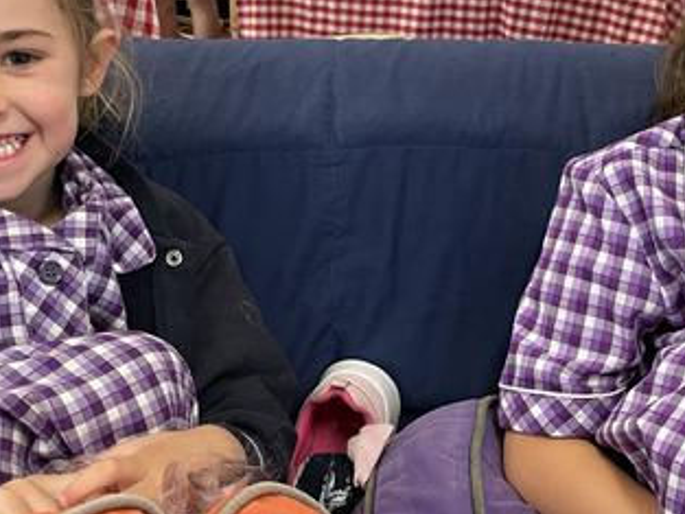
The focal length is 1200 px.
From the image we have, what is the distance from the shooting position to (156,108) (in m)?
1.38

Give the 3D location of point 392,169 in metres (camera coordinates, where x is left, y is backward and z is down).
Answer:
(-0.06, -1.37, -0.10)

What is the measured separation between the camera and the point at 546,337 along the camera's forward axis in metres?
1.13

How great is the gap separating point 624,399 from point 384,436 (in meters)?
0.30

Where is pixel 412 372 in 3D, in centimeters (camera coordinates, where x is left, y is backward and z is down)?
(-8, -139, 13)

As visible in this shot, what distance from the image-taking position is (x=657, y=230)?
112 cm

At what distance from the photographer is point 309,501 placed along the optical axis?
35.0 inches

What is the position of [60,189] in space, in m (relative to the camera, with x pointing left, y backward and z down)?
(0.28, -1.20, -0.07)

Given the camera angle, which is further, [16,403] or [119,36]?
[119,36]

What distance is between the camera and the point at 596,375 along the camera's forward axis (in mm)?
1116

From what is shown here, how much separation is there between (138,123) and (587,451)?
61cm

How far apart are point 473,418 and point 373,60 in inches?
18.2

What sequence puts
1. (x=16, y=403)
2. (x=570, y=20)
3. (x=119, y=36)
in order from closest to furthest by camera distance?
(x=16, y=403), (x=119, y=36), (x=570, y=20)

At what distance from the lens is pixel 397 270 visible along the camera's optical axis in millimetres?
1382

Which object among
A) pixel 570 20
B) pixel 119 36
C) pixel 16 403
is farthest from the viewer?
pixel 570 20

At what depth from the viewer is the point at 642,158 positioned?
1159 mm

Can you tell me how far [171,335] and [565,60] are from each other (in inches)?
23.3

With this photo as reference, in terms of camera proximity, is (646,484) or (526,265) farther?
(526,265)

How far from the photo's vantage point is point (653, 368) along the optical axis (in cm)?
106

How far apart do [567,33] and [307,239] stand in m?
1.56

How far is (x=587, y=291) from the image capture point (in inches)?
44.3

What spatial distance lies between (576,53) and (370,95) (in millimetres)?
261

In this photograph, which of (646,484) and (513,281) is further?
(513,281)
